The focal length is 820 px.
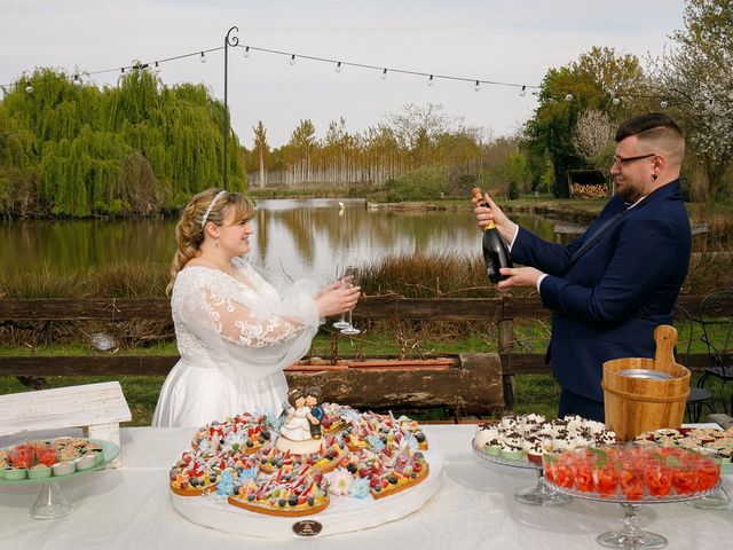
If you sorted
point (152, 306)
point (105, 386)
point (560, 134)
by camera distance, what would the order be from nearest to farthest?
1. point (105, 386)
2. point (152, 306)
3. point (560, 134)

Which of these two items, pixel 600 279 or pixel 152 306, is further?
pixel 152 306

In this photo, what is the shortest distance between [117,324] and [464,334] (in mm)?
4611

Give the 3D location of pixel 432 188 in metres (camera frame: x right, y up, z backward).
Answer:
(4.02, 5.28, -50.09)

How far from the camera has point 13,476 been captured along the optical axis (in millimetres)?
2324

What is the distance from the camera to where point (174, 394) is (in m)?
3.77

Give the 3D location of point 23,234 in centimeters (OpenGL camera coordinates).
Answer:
(-1081, 128, -2583)

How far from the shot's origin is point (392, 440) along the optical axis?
103 inches

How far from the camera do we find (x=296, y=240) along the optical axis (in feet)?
86.9

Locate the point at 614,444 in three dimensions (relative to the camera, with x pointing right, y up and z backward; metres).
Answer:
(0.71, -0.48, -2.34)

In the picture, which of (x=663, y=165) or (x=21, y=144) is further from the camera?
(x=21, y=144)

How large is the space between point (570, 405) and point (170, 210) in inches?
1060

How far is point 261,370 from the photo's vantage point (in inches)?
146

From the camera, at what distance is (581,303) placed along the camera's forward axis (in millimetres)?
3332

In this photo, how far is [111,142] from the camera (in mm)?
27672

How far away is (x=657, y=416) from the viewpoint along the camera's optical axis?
8.21 feet

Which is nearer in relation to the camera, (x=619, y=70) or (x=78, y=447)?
(x=78, y=447)

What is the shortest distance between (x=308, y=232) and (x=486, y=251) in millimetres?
26207

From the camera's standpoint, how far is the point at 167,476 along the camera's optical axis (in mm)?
2699

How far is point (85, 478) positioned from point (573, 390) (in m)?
2.00

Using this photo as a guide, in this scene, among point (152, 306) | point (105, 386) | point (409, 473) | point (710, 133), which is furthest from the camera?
point (710, 133)

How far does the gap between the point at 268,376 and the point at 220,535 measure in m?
1.64

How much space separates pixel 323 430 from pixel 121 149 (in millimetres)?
26745
